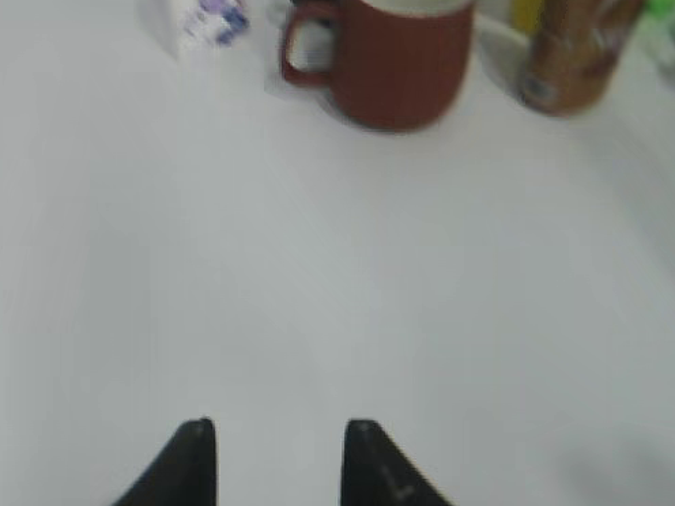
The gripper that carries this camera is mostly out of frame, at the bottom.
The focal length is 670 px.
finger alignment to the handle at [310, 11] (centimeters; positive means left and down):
(-2.4, -8.6)
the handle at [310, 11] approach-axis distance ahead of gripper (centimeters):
35.2
